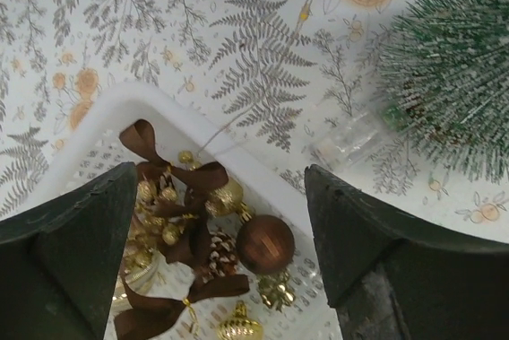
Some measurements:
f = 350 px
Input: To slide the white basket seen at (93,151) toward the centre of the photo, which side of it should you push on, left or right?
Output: Left.
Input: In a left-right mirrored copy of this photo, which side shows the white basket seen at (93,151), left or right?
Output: Right.
